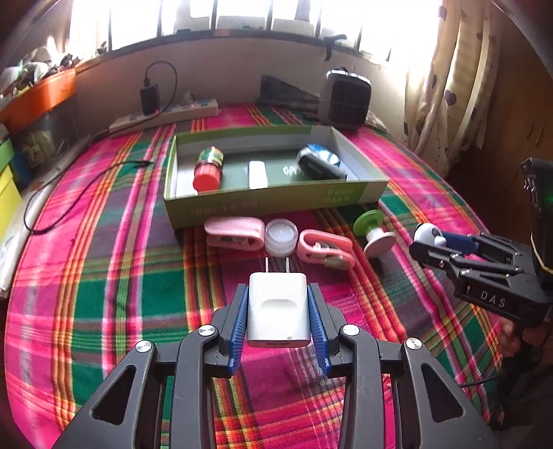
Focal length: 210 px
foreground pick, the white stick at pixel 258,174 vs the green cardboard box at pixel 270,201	The green cardboard box
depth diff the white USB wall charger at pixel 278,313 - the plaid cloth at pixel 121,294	-2.9 centimetres
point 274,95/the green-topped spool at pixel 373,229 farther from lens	Point 274,95
